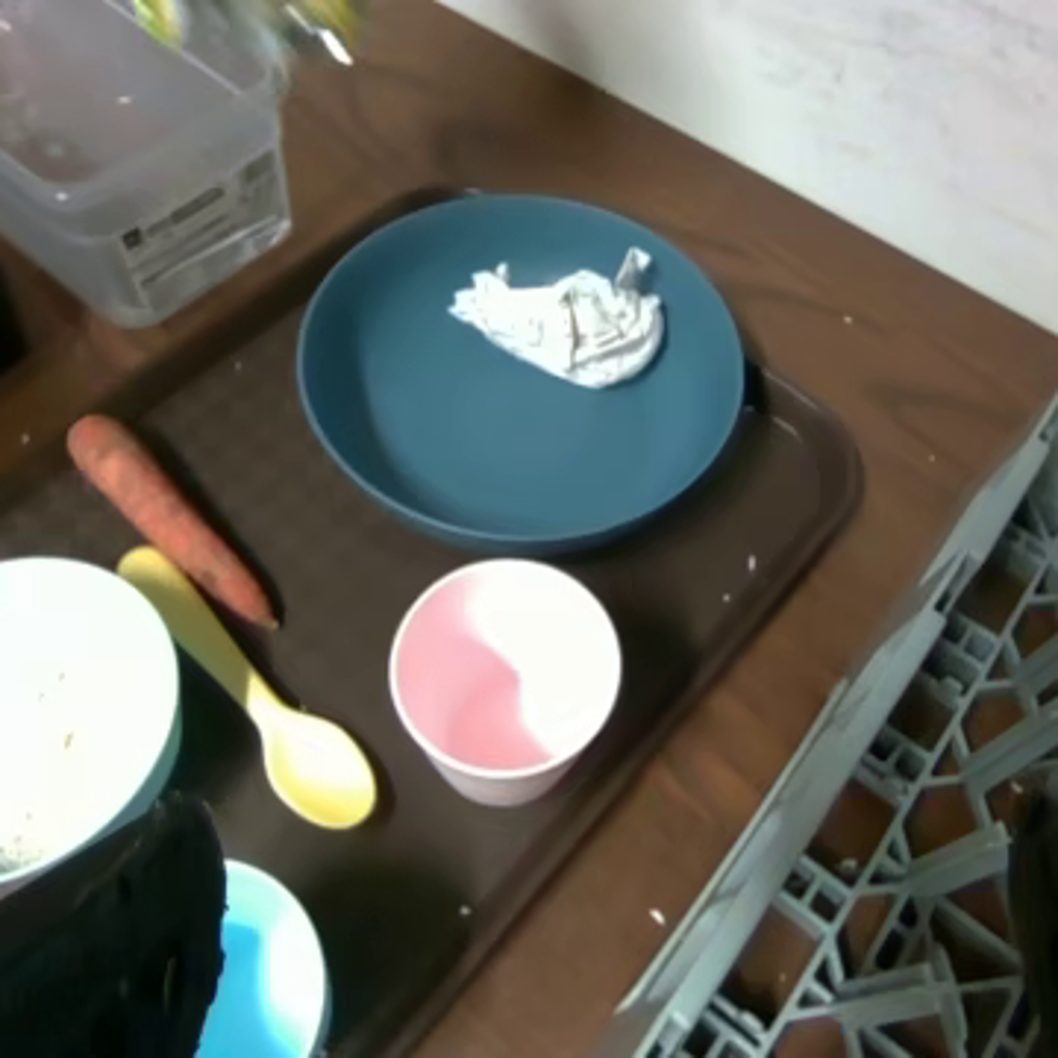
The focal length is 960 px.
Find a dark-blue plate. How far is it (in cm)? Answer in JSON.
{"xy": [524, 465], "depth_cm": 45.5}
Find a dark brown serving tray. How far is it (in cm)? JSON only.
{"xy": [418, 883], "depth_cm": 35.8}
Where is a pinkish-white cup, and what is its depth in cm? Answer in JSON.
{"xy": [504, 656], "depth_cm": 37.7}
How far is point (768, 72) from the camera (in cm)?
53.5
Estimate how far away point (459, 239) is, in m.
0.48
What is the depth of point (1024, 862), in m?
0.10
